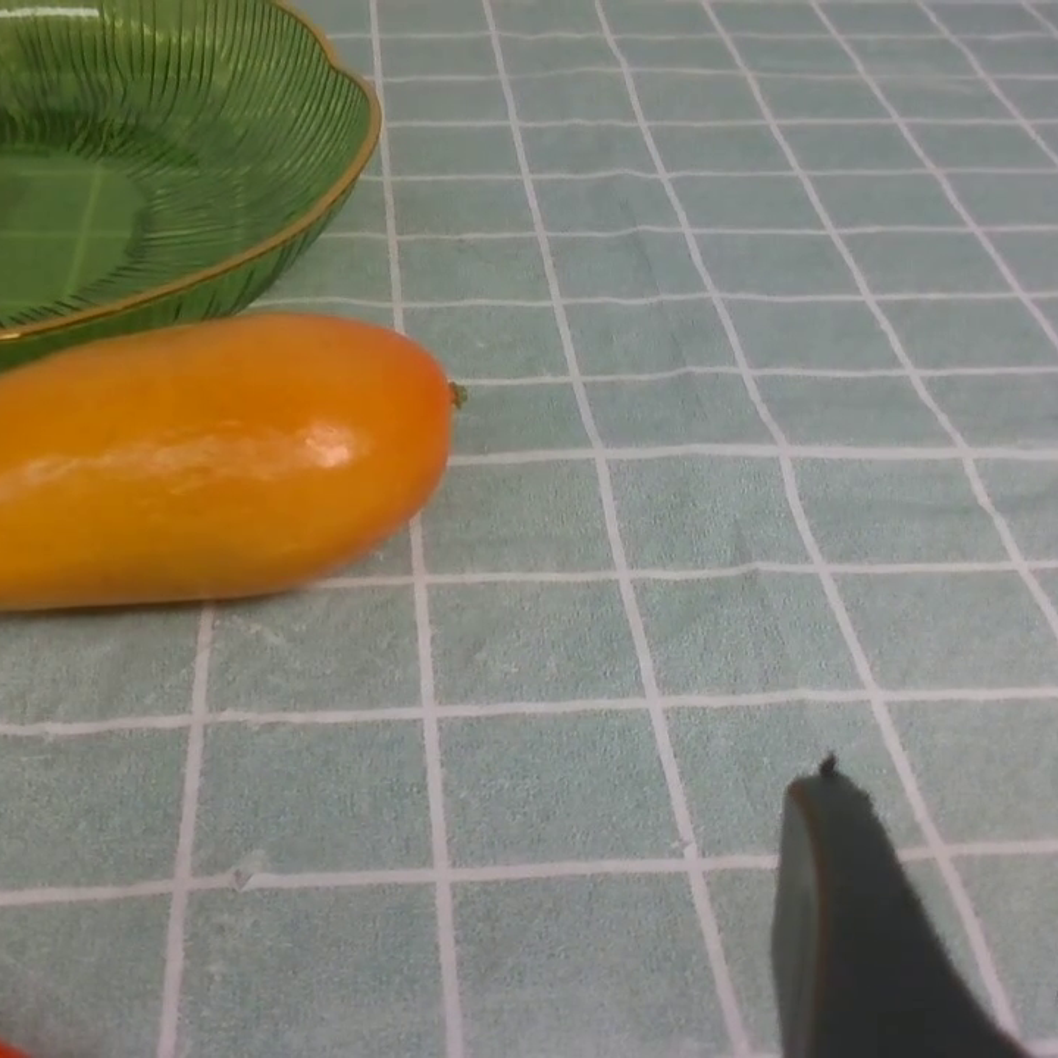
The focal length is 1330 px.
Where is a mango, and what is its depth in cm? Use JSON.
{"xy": [168, 465], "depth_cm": 26.0}
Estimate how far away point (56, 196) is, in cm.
43.6
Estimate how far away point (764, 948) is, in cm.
23.8
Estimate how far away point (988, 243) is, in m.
0.42
